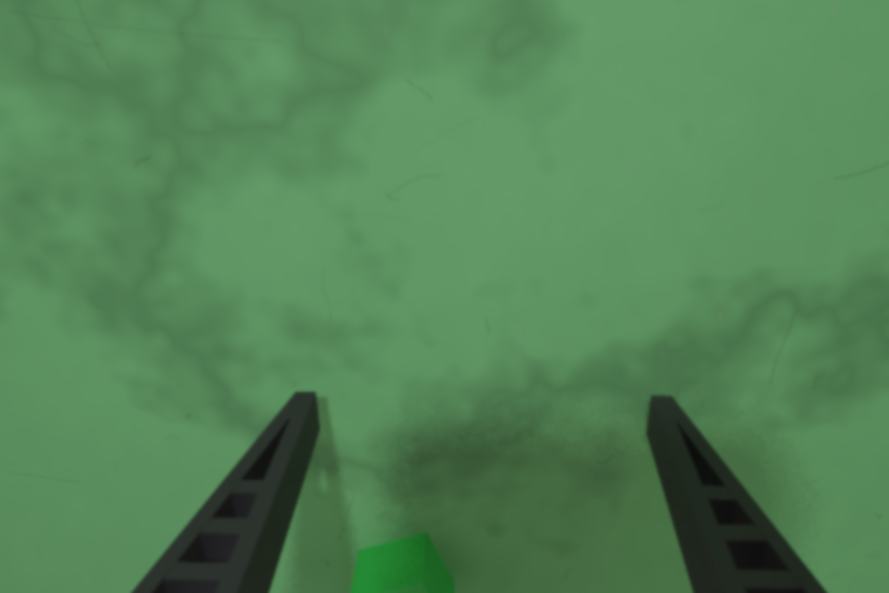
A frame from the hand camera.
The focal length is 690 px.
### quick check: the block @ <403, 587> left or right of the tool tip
Left.

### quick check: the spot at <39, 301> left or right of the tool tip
Left.

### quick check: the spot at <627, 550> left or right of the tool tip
Right.

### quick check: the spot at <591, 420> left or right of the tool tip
Right.

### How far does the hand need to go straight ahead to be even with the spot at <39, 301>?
Roughly 0.2in.

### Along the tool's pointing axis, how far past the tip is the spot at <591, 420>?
Roughly 0.3in.

